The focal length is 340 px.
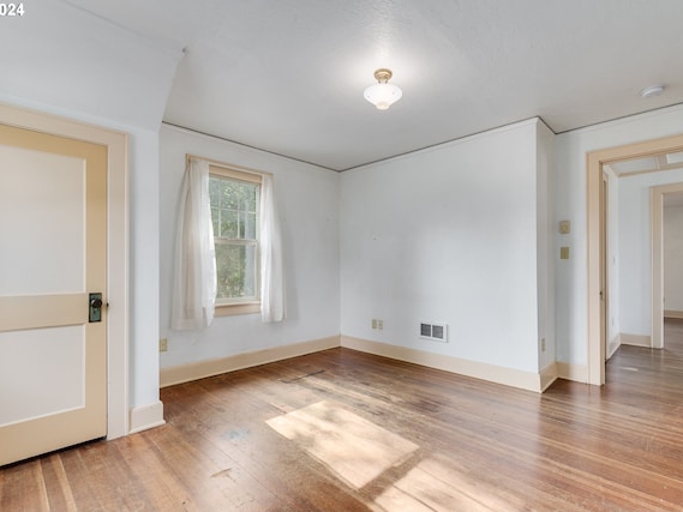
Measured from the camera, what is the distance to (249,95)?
112 inches

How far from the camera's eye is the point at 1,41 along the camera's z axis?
1.88 m

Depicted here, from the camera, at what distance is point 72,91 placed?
2.20 metres

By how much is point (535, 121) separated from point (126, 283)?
367 centimetres

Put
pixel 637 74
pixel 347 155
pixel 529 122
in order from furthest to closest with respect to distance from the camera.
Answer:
pixel 347 155 > pixel 529 122 > pixel 637 74

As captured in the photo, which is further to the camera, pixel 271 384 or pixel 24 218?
pixel 271 384

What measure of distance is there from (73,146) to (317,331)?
10.9ft

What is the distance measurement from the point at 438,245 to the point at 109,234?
3.10 meters

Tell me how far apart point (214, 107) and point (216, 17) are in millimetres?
1190

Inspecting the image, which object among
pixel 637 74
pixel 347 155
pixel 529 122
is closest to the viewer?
pixel 637 74

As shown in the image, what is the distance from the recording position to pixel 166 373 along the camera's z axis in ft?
11.1

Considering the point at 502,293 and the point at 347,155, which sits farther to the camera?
the point at 347,155

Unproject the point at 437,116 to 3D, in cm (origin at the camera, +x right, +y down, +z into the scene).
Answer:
(91, -131, 320)

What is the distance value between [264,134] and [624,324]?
5704 mm

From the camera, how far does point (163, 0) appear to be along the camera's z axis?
1847 mm

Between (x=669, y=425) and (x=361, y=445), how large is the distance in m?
2.24

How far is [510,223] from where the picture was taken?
11.0 feet

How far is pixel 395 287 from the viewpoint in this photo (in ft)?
14.3

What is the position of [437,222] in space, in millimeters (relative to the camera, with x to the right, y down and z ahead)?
(1119, -389, 3950)

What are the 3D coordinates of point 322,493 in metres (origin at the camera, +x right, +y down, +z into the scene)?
(-0.10, 1.22, 1.78)

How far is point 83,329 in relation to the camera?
90.5 inches

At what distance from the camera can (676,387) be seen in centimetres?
311
